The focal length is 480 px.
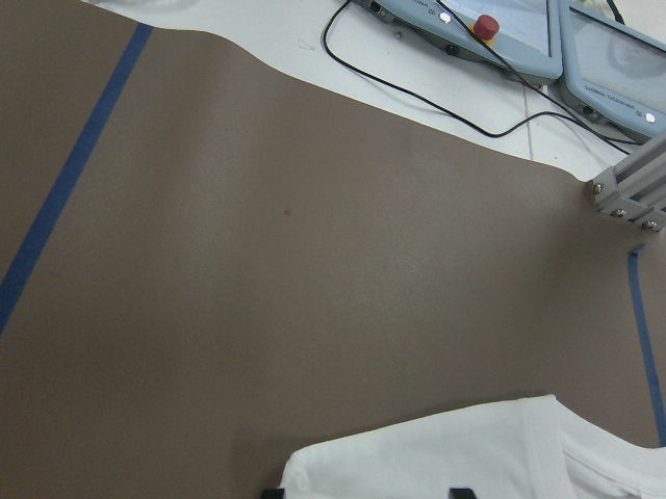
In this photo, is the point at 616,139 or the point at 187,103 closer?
the point at 187,103

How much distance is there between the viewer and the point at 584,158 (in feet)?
1.994

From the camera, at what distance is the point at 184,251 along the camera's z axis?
26.6 centimetres

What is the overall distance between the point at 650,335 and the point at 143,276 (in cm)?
35.2

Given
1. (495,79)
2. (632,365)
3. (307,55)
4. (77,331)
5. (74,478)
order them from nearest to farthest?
1. (74,478)
2. (77,331)
3. (632,365)
4. (307,55)
5. (495,79)

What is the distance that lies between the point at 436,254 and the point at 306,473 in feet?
0.529

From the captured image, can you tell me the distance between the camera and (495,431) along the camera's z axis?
27.8 centimetres

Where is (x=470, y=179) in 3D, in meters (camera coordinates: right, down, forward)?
(0.104, -0.055, 0.367)

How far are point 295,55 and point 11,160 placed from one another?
0.336 meters

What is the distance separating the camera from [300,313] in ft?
0.892

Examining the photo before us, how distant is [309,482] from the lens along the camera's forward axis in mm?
232

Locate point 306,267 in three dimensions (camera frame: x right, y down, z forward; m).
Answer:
(-0.016, 0.009, 0.287)

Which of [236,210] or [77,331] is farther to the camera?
[236,210]

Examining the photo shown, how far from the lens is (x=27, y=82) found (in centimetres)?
28.1

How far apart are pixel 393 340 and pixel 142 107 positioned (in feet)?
0.686

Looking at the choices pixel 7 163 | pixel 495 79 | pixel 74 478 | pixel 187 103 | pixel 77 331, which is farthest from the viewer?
pixel 495 79

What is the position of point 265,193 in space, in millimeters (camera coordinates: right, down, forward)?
(-42, -36, 301)

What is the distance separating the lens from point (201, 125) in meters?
0.308

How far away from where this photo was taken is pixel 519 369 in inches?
11.94

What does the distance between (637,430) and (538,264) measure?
0.124 metres

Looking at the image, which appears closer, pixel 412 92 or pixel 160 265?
pixel 160 265

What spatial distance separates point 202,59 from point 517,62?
428 mm

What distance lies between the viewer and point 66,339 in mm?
227
